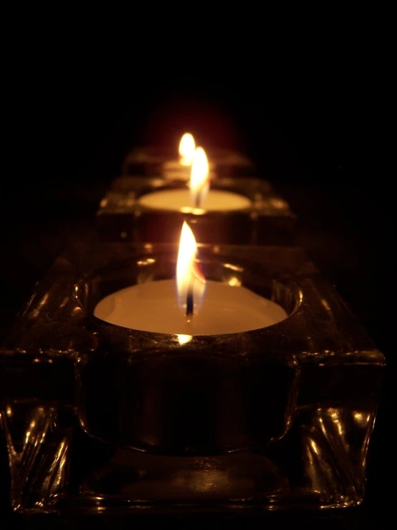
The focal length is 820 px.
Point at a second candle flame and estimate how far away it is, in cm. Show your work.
Position in the image: (188, 273)
Opposite edges: (185, 221), (190, 315)
Span in pixels = √((190 - 185)² + (315 - 221)²) = 94 px
Actual span ≈ 2.0 cm
Distance = focal length × actual span / span in pixels = 820 × 2.0 / 94 = 17.4 cm
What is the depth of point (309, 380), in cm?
14.9
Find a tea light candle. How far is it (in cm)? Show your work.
Position in the image: (174, 321)
Opposite edges: (95, 307), (286, 314)
Span in pixels = √((286 - 95)² + (314 - 307)²) = 191 px
Actual span ≈ 4.2 cm
Distance = focal length × actual span / span in pixels = 820 × 4.2 / 191 = 18.0 cm
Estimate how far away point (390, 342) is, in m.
0.20
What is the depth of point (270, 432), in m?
0.15
